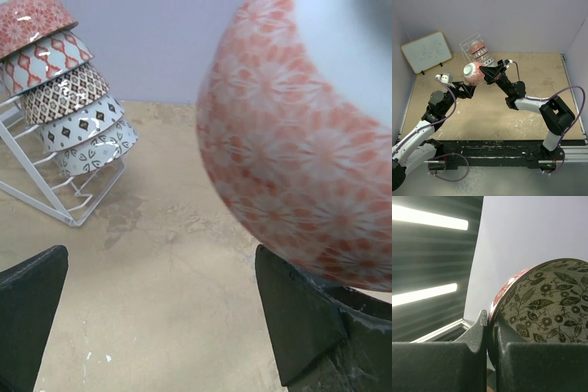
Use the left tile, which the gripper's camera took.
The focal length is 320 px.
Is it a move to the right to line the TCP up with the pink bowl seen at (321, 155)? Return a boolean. true
